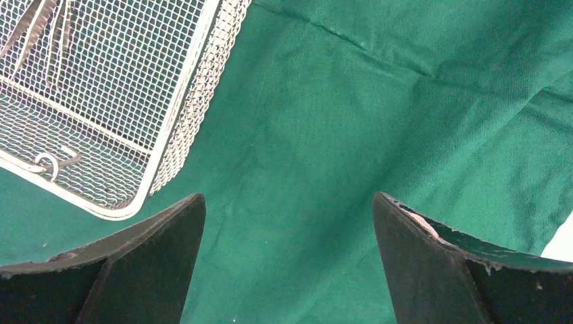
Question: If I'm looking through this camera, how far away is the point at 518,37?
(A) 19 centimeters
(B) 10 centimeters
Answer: A

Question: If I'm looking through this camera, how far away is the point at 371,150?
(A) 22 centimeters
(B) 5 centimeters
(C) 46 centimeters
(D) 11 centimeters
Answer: A

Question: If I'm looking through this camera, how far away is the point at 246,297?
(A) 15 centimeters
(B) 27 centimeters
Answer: B

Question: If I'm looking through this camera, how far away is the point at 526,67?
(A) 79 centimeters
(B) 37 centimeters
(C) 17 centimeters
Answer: C

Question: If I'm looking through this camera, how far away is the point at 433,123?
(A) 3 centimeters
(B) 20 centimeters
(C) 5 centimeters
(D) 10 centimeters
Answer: B

